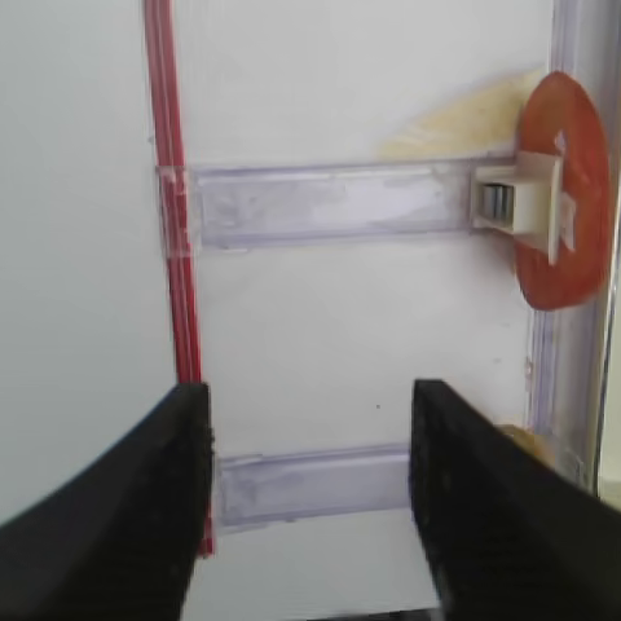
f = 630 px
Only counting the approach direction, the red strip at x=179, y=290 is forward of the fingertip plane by 15.5 cm.
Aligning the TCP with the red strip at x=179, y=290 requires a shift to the left.
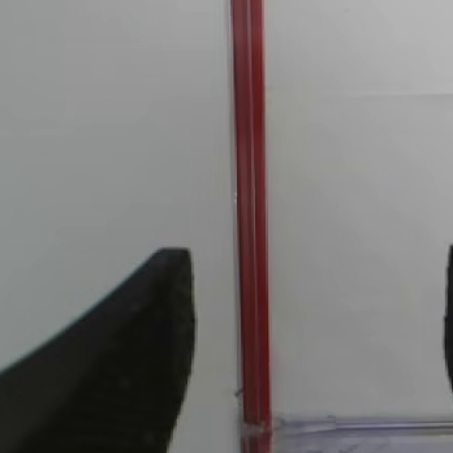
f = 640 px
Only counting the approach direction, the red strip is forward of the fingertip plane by 8.9 cm.
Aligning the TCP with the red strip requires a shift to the left.
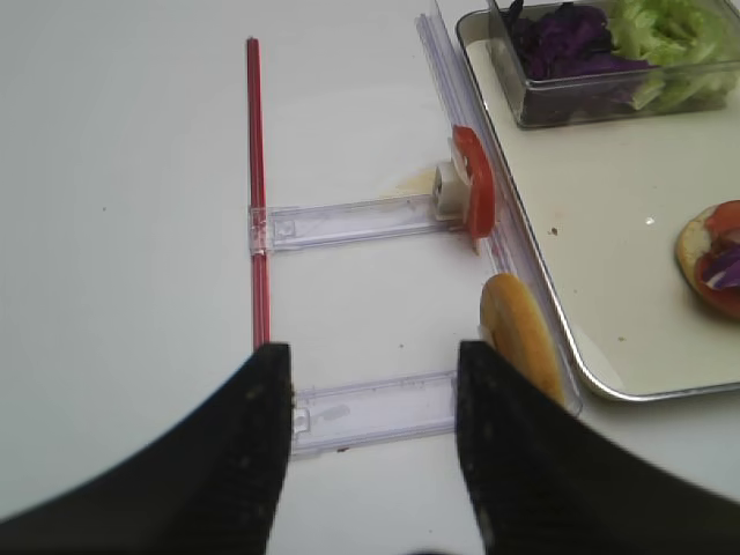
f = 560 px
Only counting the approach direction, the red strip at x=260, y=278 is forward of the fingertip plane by 25.1 cm.
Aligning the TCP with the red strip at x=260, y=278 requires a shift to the left.
